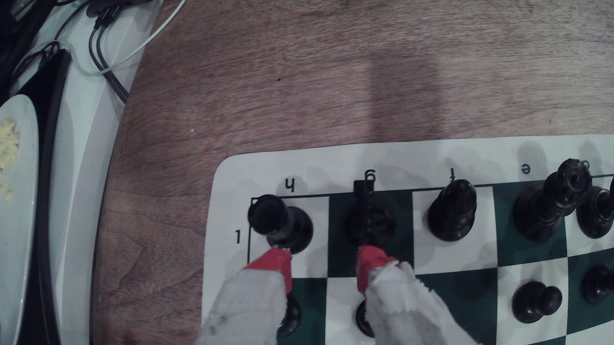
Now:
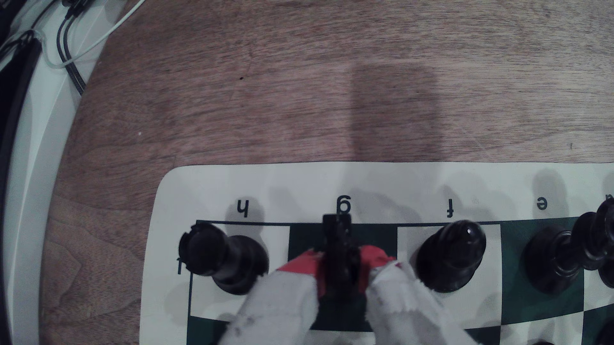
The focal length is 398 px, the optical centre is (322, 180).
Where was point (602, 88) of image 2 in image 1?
[580, 71]
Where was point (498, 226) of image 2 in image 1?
[490, 188]
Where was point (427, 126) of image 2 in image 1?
[432, 112]
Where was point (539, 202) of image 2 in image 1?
[523, 168]
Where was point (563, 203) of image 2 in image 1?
[544, 168]
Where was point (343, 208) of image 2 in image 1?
[370, 179]
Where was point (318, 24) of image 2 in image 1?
[338, 31]
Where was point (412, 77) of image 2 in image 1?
[417, 72]
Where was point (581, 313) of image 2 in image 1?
[566, 258]
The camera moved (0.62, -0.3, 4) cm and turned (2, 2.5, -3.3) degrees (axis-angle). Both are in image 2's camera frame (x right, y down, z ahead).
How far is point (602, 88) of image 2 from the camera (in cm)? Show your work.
Same point in image 1: (580, 71)
Lens distortion: too large to triangulate
Depth ≈ 14.0 cm
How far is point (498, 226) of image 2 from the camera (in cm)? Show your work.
Same point in image 1: (490, 188)
Lens distortion: too large to triangulate
Depth ≈ 12.8 cm
